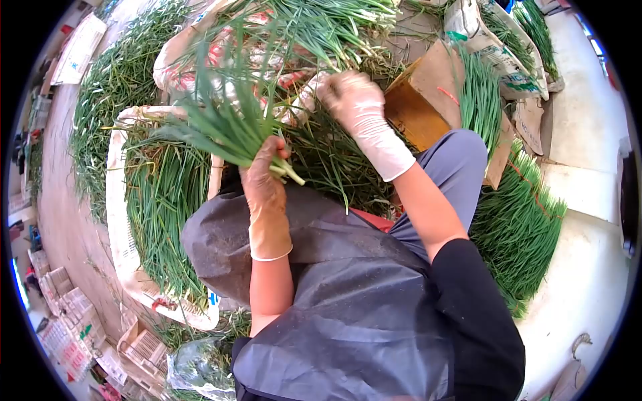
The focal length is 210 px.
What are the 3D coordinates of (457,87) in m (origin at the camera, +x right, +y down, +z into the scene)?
(0.421, -0.366, 0.466)

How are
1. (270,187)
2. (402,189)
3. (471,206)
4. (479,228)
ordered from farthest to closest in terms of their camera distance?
(479,228) → (471,206) → (402,189) → (270,187)

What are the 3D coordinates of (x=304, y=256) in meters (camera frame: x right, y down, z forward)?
(-0.035, 0.099, 0.370)

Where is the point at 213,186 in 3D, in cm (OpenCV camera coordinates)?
(-25.7, -4.0, 43.0)

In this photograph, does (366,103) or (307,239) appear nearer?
(366,103)

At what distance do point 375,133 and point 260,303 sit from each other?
0.355 metres

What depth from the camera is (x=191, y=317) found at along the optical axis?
20.38 inches

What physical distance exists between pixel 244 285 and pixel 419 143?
772 millimetres

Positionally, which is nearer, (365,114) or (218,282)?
(365,114)

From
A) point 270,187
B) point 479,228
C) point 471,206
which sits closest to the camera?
point 270,187

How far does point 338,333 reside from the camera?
0.208m

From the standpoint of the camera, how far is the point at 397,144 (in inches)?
11.74

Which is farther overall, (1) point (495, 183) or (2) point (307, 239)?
(1) point (495, 183)

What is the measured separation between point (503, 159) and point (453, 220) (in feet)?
1.737

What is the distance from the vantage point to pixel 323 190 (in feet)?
2.064

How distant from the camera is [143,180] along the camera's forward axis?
0.439 meters

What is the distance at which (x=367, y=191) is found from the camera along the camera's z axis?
2.148ft

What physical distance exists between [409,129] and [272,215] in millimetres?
657

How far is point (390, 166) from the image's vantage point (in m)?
0.301

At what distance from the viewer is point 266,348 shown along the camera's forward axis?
20.3cm

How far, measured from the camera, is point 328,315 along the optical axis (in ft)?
0.790

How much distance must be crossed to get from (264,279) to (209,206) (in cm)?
17.6

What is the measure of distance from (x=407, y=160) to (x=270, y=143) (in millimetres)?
211
